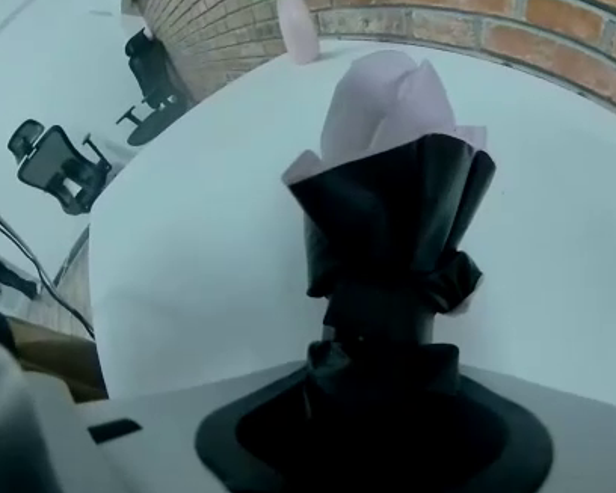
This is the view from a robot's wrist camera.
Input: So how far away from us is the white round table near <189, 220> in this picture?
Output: around 0.216m
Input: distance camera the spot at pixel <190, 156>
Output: around 0.288m
